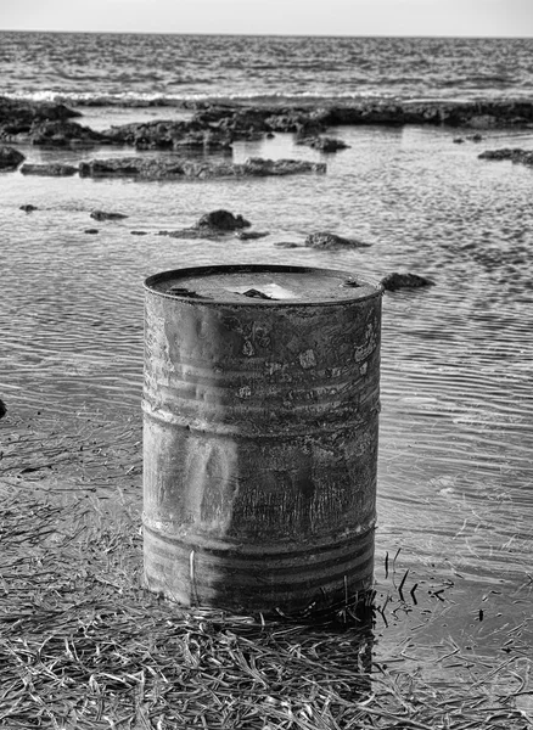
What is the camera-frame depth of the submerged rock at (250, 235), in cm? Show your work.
Opposite edges: (236, 235), (269, 235)
True size parallel to the image plane: about 36.5 cm
Apparent size = 269 - 236 = 33 px
Focal length: about 1190 px
Depth = focal length * true size / apparent size = 1190 * 36.5 / 33 = 1316.2 cm
